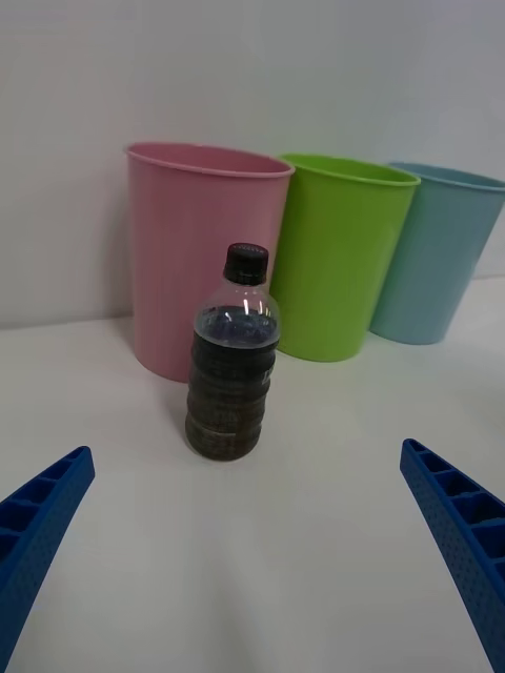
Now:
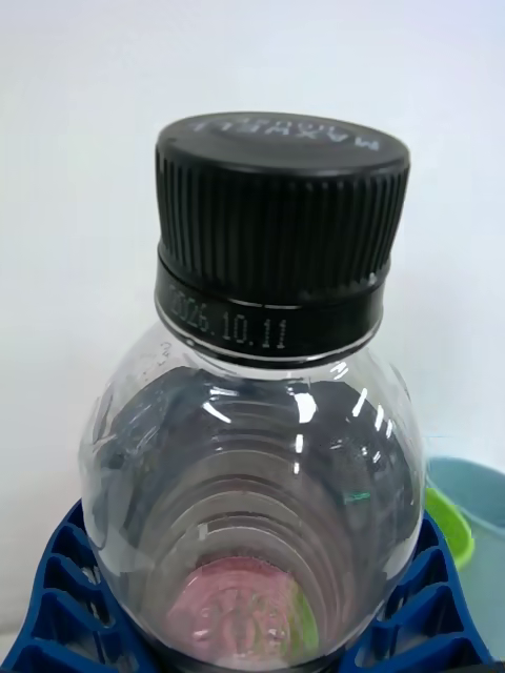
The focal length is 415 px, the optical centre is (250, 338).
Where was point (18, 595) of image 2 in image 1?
[65, 286]
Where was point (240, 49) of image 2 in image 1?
out of view
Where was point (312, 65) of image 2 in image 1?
out of view
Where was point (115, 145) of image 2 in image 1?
out of view
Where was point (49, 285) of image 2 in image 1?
out of view
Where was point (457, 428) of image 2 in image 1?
[417, 130]
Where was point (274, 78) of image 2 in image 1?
out of view
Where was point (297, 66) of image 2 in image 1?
out of view
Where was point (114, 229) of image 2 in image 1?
out of view
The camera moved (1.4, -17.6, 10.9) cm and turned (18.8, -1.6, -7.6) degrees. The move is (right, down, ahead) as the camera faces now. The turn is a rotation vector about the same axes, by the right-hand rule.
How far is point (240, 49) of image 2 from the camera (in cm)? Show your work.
Match in image 1: out of view, so can't triangulate
Depth: about 34.1 cm
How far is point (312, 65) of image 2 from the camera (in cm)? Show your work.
Match in image 1: out of view, so can't triangulate
Depth: about 35.6 cm
